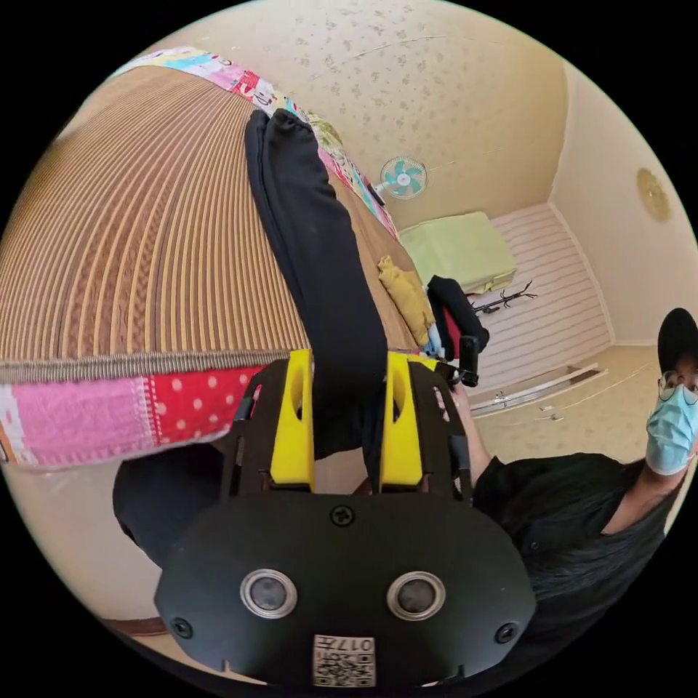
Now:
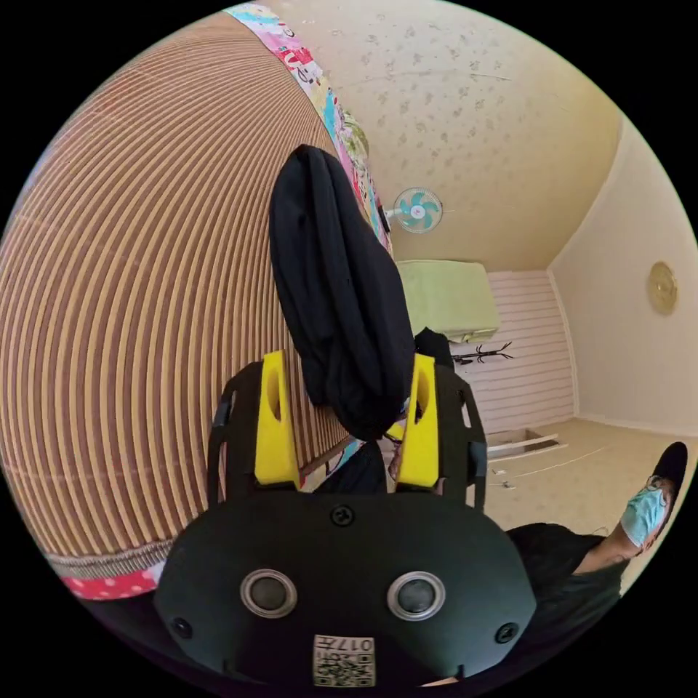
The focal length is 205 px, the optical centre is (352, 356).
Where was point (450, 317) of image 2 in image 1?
[467, 270]
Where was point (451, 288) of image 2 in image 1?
[460, 242]
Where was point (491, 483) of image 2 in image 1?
[539, 420]
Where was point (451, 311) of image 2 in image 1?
[465, 264]
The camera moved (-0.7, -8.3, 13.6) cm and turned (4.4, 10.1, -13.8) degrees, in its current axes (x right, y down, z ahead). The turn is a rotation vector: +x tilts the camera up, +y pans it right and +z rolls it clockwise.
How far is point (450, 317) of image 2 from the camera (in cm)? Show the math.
Match in image 1: (467, 270)
Lens distortion: too large to triangulate
Depth ≈ 210.6 cm
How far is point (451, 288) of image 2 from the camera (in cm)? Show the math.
Match in image 1: (460, 242)
Lens distortion: too large to triangulate
Depth ≈ 210.6 cm
